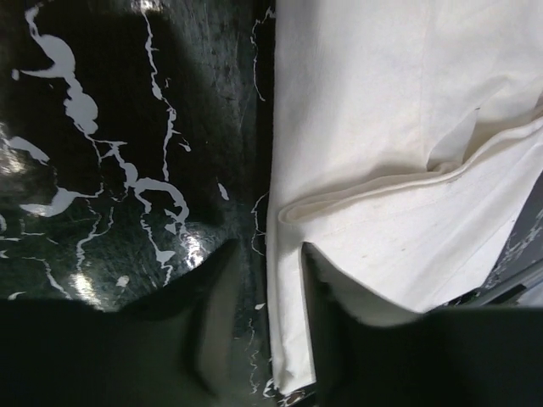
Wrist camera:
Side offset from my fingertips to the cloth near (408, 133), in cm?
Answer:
7.1 cm right, roughly.
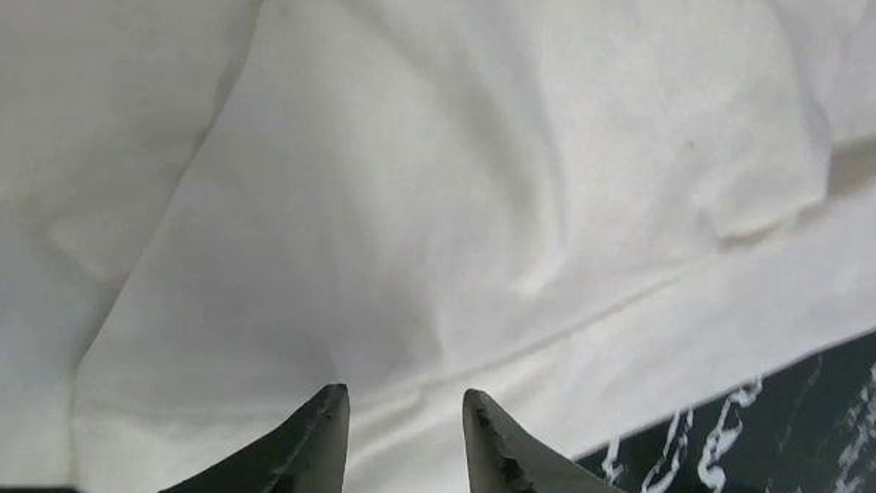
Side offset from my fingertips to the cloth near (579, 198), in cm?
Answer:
4.9 cm right, roughly.
